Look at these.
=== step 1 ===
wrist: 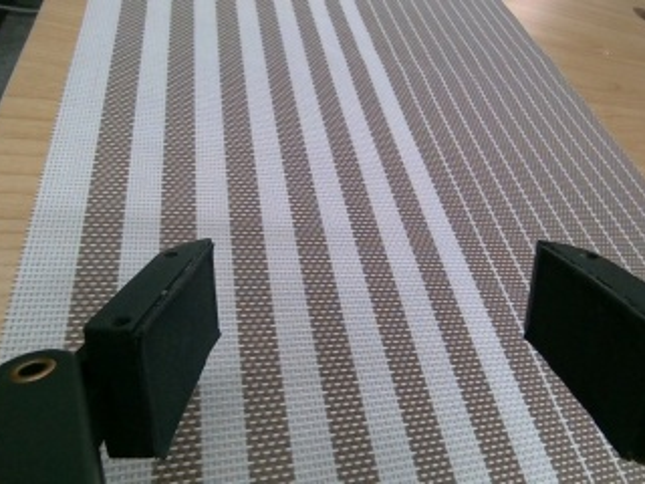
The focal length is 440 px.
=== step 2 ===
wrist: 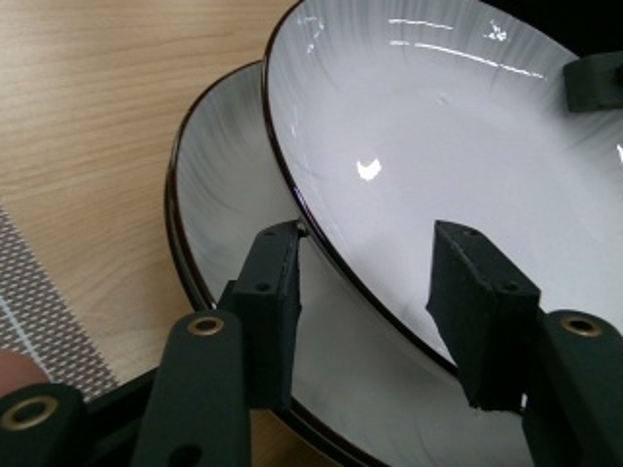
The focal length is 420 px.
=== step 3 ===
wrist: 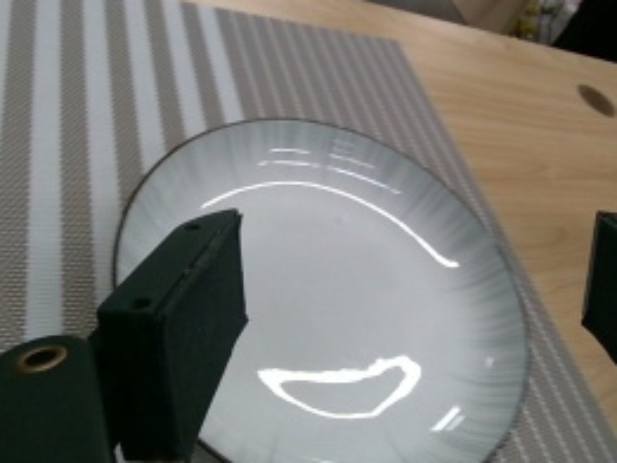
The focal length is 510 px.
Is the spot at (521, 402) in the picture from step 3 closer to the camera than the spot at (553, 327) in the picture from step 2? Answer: Nope.
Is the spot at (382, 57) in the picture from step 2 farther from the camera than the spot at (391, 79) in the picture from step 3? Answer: Nope.
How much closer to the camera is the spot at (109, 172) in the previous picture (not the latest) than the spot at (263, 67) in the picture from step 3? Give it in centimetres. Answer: 17.1
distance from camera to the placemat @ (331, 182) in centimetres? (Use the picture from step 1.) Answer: 17.8
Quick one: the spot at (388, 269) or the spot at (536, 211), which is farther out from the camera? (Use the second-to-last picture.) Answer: spot at (536, 211)
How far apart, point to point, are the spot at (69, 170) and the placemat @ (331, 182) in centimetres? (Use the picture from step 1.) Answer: 9.3
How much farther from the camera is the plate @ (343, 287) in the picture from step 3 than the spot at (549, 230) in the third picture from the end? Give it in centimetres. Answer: 4.9
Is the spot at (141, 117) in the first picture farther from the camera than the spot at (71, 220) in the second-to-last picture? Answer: Yep.
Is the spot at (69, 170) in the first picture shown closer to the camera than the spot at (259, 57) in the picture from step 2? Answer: Yep.
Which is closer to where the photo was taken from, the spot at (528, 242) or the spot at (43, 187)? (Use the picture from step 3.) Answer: spot at (43, 187)
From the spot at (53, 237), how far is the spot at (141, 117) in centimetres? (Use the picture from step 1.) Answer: 6.2
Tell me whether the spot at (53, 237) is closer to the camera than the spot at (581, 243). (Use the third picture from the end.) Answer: Yep.
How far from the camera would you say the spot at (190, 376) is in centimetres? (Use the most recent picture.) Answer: 7.8
